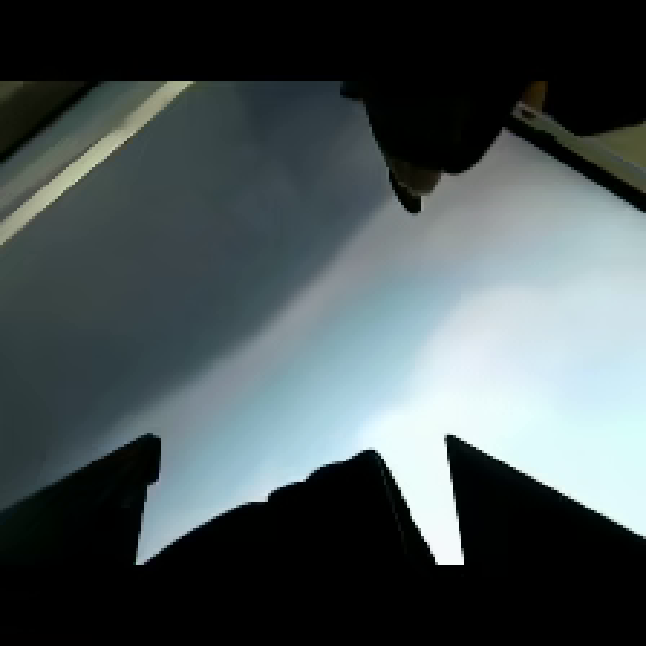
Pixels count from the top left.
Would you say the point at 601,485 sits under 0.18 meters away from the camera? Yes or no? No
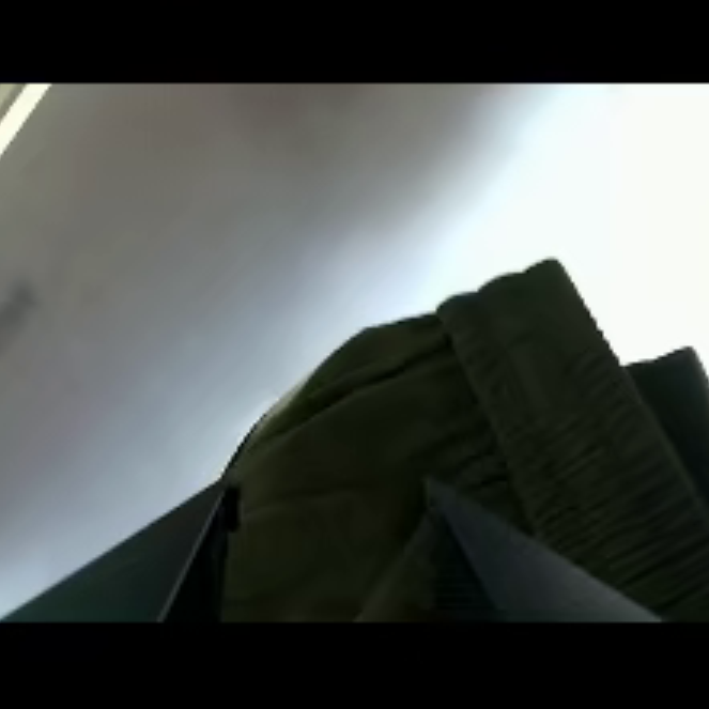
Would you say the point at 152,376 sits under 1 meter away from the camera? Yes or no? Yes
